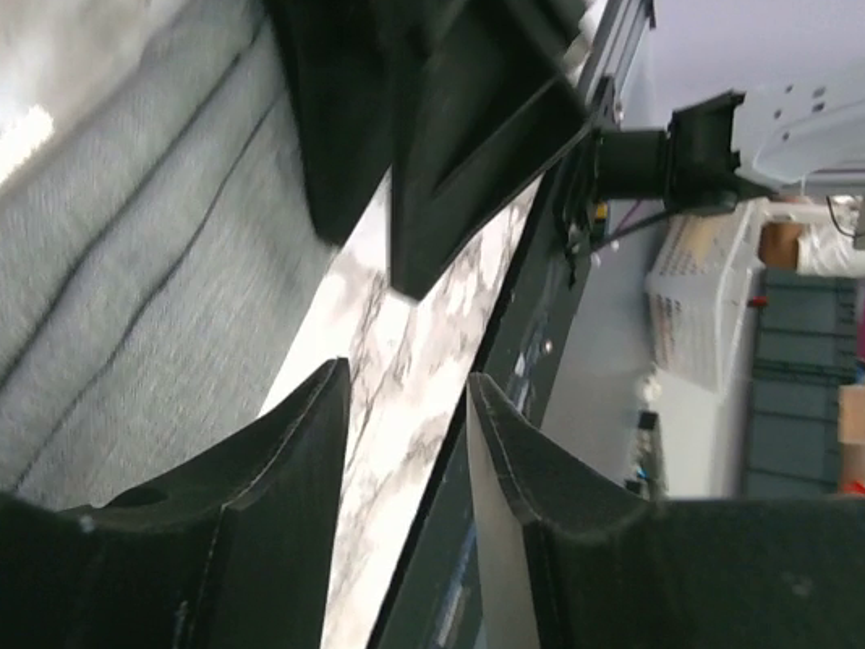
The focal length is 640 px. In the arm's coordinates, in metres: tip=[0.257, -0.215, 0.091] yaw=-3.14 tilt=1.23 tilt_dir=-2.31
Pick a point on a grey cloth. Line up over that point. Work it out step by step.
Grey cloth: pixel (107, 327)
Where the gripper would land: (174, 357)
Offset right in the picture ≈ -0.021 m
Offset up in the picture ≈ 0.012 m
Picture right, in the arm's axes = (cos(yaw), sin(yaw)) = (cos(-3.14), sin(-3.14)) = (-1.000, -0.002)
Picture up, in the arm's axes = (-sin(yaw), cos(yaw)) = (0.002, -1.000)
Move = offset right × picture right + offset up × picture up = -0.021 × (-1.000, -0.002) + 0.012 × (0.002, -1.000) = (0.021, -0.012) m
New position = tip + move = (0.257, -0.215) + (0.021, -0.012) = (0.278, -0.227) m
Length of the move = √(0.021² + (-0.012)²) = 0.024 m
Already lined up (within 0.02 m)? 0.024 ≥ 0.02, so no
